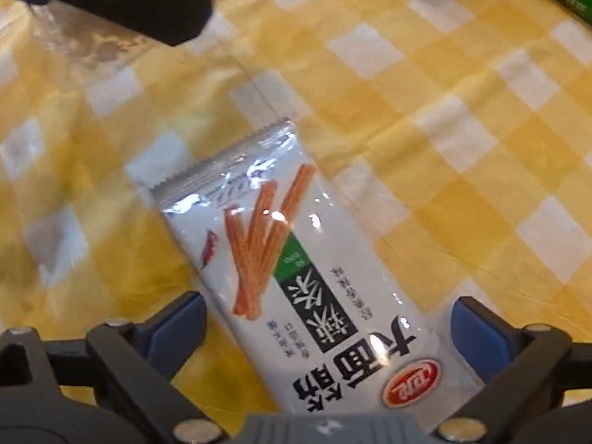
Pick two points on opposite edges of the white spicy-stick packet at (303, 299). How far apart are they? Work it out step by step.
True size ≈ 5.5 cm
Opposite edges: (241, 345), (372, 250)
Size in the image = sqrt((372 - 241)^2 + (345 - 250)^2) = 162 px
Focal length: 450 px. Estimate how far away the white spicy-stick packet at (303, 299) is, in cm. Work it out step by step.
Distance from the camera = focal length * true size / size in the image = 450 * 5.5 / 162 = 15.3 cm
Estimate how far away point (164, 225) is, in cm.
16.5
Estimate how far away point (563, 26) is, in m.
0.226
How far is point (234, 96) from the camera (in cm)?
19.4
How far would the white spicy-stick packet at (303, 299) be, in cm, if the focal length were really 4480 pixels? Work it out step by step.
Distance from the camera = focal length * true size / size in the image = 4480 * 5.5 / 162 = 152.1 cm
